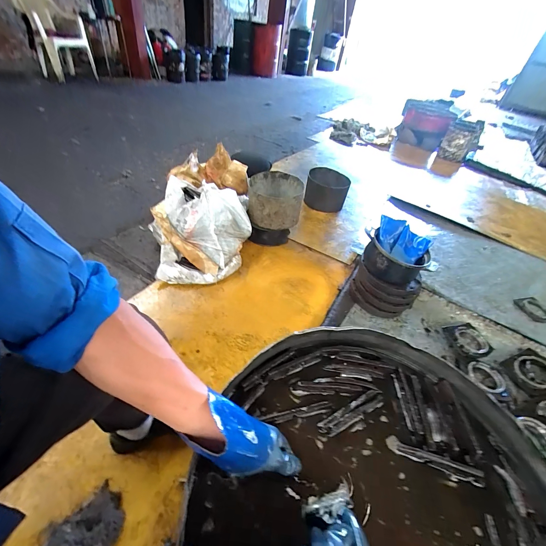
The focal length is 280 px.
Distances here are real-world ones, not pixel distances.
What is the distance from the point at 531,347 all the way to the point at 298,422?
3.705ft

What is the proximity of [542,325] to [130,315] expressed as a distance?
1.71 m

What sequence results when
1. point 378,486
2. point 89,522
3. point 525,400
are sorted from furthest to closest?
point 525,400
point 89,522
point 378,486

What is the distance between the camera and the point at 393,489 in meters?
0.45

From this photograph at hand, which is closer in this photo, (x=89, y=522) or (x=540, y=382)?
(x=89, y=522)

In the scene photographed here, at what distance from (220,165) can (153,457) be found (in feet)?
3.70

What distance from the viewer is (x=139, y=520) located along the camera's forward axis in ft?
2.10

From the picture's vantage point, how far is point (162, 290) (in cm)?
114.1

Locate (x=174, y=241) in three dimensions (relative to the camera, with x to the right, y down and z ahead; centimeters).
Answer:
(-42.0, -13.3, 119.9)

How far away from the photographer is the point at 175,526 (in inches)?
25.41

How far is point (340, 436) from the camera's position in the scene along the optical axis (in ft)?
1.64

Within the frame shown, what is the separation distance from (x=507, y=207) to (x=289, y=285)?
1.99 meters

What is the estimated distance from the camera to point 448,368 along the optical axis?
0.57m

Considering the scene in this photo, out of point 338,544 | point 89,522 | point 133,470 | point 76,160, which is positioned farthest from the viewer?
point 76,160

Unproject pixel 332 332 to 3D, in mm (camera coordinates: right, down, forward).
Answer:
(131, 132, 618)

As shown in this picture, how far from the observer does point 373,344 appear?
63.5 cm

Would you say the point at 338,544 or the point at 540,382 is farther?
the point at 540,382

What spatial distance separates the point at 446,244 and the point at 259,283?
47.51 inches

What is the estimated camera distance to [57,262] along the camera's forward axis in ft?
0.93

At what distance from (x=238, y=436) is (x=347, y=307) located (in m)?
0.89

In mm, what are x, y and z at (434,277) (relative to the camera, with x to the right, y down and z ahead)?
(814, 22, 1412)

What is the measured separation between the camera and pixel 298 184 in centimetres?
135.6

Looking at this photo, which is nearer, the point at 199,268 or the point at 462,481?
the point at 462,481
